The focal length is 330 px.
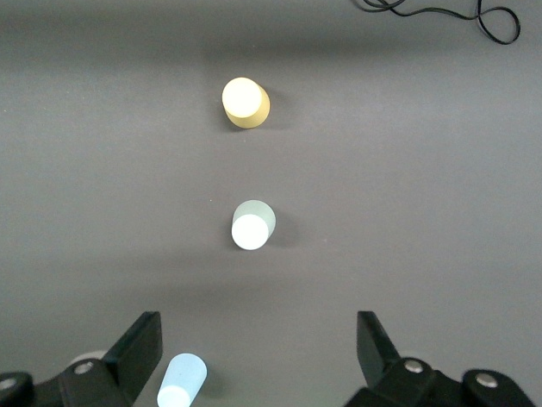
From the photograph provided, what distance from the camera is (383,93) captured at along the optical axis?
55.8cm

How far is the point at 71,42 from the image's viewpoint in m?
0.561

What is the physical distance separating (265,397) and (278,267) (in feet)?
0.884

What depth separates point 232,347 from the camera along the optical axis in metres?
0.635

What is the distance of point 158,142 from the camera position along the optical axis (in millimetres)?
581

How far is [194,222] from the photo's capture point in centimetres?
60.1

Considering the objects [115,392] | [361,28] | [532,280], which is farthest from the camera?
[532,280]

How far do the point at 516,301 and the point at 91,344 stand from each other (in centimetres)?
80.8

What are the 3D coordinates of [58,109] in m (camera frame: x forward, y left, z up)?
(0.578, 0.369, 0.163)

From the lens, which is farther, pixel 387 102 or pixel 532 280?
pixel 532 280

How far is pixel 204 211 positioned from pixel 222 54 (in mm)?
269

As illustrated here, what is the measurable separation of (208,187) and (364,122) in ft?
0.963

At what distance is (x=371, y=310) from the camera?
61.6 cm

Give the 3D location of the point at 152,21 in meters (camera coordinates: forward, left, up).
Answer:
(0.552, 0.195, 0.301)

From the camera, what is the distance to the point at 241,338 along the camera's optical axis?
632mm

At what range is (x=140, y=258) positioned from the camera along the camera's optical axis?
2.012ft

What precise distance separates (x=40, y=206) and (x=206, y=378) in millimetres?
449

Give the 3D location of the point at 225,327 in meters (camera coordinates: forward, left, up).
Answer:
(0.629, 0.086, -0.234)

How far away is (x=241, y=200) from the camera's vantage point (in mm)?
592

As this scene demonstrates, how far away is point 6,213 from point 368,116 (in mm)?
671

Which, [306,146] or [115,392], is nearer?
[115,392]

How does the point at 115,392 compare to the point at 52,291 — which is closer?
the point at 115,392

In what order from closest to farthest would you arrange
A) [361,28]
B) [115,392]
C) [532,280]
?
1. [115,392]
2. [361,28]
3. [532,280]
